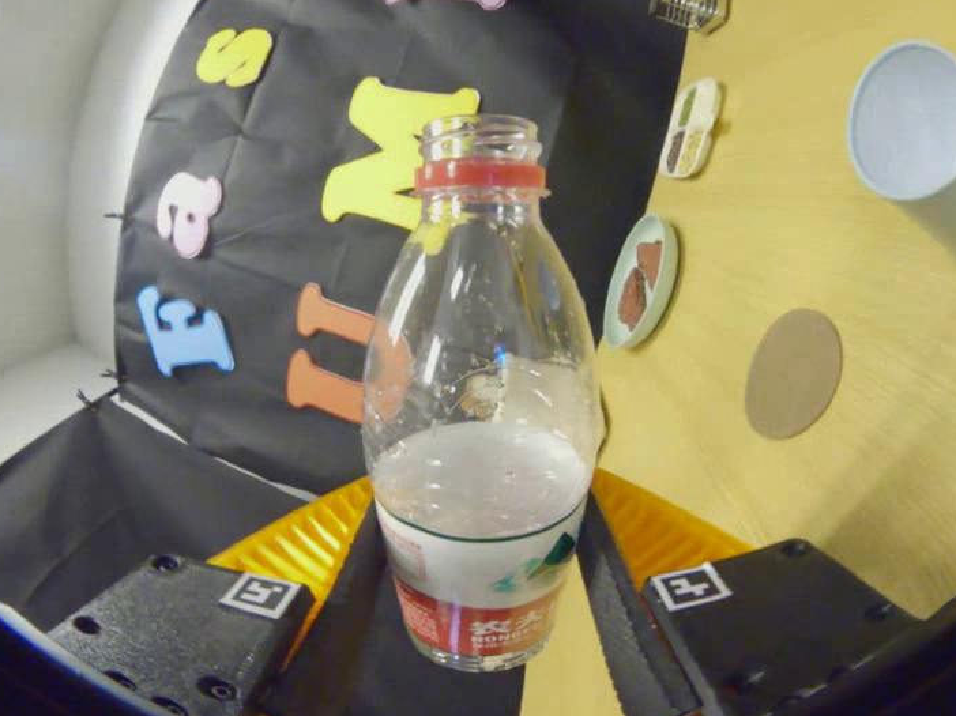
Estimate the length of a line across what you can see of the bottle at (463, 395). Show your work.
Real size: about 5.6 cm
Opposite edges: (364, 408), (595, 378)
Size in pixels = sqrt((595 - 364)^2 + (408 - 378)^2) = 233 px
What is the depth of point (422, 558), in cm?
9.7
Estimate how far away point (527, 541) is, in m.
0.09
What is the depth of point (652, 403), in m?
0.47
